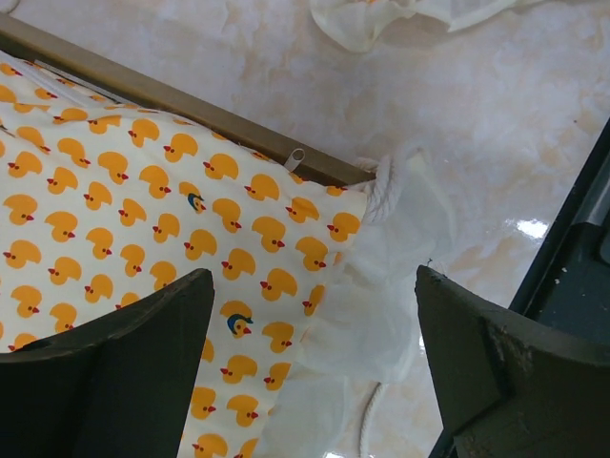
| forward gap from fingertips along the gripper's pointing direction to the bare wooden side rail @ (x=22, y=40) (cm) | 13 |
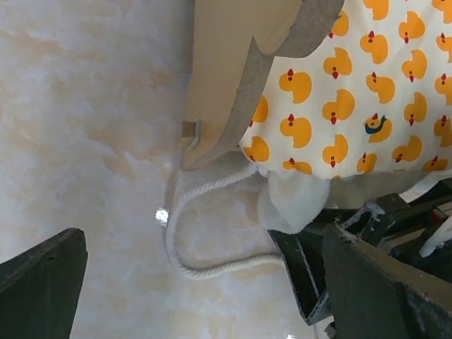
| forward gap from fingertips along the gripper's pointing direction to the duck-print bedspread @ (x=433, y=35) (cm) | 12 |
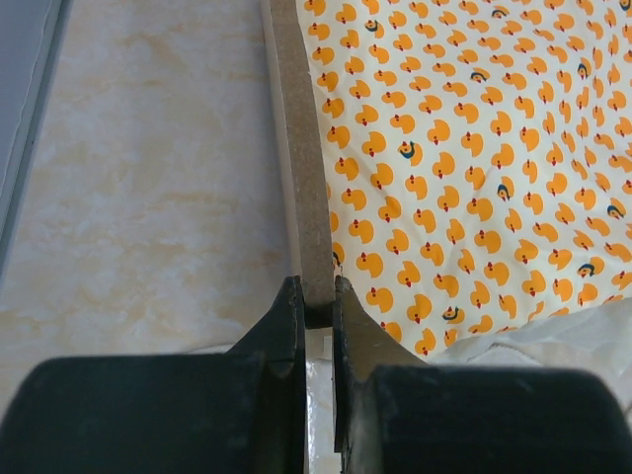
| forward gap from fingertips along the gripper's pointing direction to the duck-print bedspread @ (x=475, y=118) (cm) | 15 |
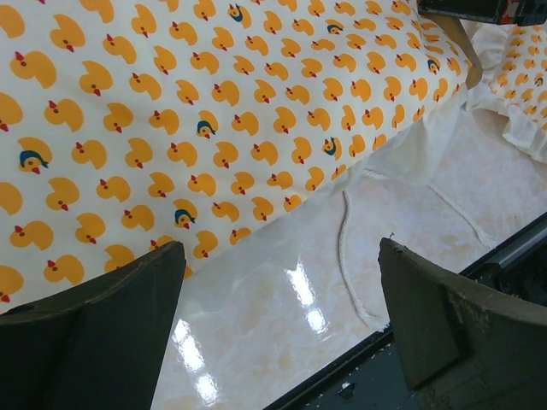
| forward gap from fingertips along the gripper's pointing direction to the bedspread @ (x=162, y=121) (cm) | 8 |
